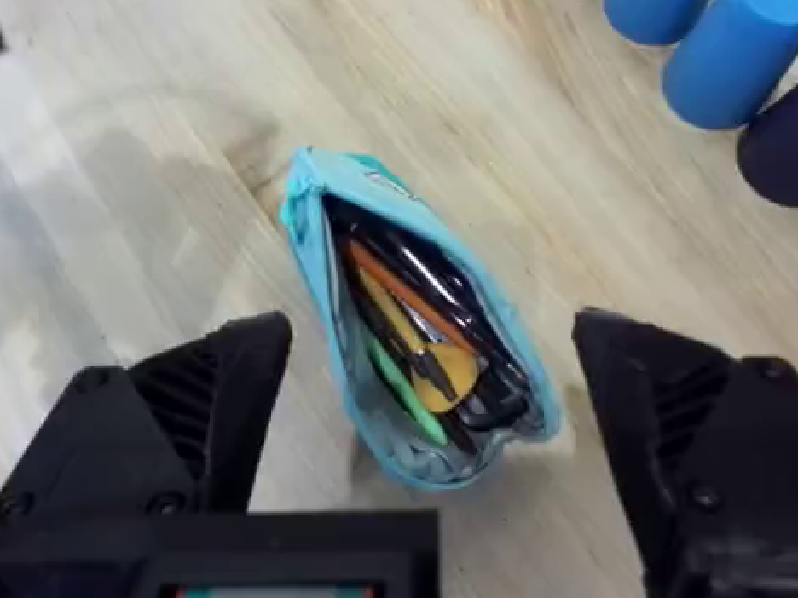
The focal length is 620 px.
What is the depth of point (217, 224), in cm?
44.7
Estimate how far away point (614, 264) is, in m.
0.42
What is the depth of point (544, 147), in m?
0.45
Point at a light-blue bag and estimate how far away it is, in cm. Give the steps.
Position in the image: (343, 174)
Endpoints: (313, 148), (487, 465)
Apparent size = √((487 - 313)² + (465 - 148)²) = 362 px
True size ≈ 21.7 cm
Distance = focal length · true size / apparent size = 620 · 21.7 / 362 = 37.2 cm
